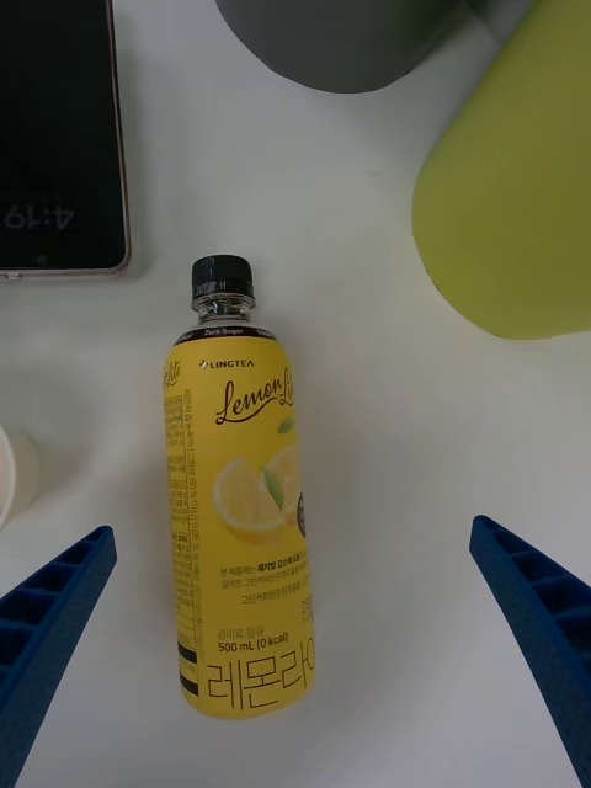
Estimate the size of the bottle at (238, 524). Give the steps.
Physical size ≈ 20.3 cm
Edges: (222, 257), (250, 716)
Apparent size = √((250 − 222)² + (716 − 257)²) = 460 px
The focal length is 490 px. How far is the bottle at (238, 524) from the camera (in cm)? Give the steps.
Depth = focal length × physical size / apparent size = 490 × 20.3 / 460 = 21.6 cm
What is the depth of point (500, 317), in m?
0.296
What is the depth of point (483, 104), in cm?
23.8
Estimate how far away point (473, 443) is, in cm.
30.9
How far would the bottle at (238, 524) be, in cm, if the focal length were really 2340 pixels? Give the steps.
Depth = focal length × physical size / apparent size = 2340 × 20.3 / 460 = 103.3 cm
